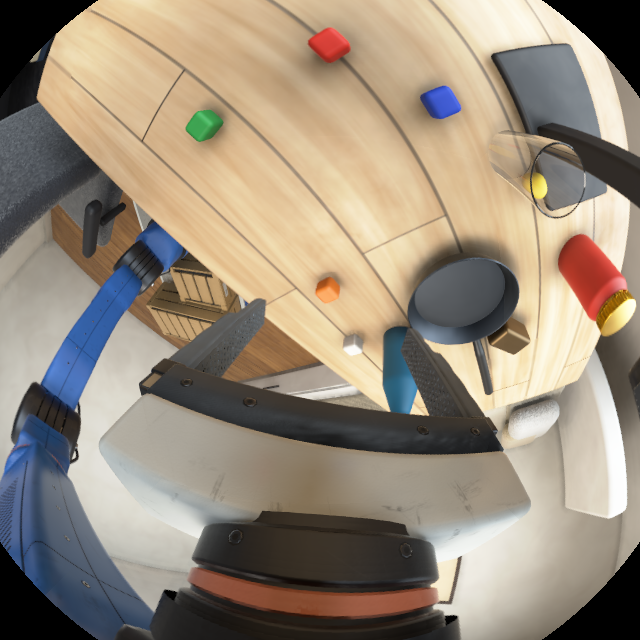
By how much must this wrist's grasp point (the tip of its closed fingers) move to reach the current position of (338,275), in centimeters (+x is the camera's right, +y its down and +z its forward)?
(1.2, -6.9, 12.2)

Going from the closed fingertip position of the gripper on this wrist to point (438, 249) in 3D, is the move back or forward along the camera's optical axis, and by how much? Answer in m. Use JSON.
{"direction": "forward", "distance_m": 0.057}

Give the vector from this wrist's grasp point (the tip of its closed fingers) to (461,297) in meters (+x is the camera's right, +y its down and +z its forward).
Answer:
(0.199, -0.039, 0.100)

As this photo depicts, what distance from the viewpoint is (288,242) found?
30.0 cm

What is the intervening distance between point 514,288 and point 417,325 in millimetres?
164

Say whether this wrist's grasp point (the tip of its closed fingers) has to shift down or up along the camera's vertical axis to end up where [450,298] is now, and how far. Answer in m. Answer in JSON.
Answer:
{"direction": "up", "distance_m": 0.038}

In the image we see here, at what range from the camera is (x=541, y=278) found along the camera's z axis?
9.64 inches

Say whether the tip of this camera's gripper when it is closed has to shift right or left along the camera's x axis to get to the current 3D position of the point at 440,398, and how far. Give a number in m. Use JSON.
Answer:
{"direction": "right", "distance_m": 0.056}

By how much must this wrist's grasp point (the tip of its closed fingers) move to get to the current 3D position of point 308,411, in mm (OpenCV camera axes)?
(-18, 24, -137)

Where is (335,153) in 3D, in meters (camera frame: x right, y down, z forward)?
(0.016, -0.173, 0.202)

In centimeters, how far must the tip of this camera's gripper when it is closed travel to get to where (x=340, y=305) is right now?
17.2

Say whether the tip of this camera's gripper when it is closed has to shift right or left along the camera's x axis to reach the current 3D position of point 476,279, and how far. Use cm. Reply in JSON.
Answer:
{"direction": "right", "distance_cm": 20.7}

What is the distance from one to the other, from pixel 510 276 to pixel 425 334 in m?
0.16

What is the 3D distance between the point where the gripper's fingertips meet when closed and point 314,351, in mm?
295

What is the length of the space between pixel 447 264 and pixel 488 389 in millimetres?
338

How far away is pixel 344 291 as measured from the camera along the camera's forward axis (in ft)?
1.15

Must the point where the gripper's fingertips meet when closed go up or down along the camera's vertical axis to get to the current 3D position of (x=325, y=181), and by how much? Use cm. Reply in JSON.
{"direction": "up", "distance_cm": 15.8}

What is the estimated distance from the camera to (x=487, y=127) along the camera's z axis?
0.14 m

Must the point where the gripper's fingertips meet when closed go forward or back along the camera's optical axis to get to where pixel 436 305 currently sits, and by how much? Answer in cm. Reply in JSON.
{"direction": "forward", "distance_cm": 12.3}

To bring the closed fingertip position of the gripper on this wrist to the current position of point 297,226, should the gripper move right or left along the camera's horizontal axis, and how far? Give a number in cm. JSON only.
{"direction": "left", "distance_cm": 4.2}
